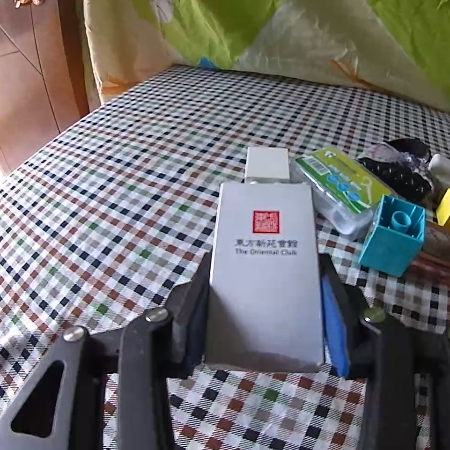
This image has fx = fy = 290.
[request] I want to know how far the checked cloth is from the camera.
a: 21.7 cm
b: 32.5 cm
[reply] a: 21.7 cm
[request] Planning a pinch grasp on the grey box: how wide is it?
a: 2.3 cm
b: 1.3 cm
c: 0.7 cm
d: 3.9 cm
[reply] d: 3.9 cm
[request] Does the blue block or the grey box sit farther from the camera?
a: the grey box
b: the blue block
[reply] b: the blue block
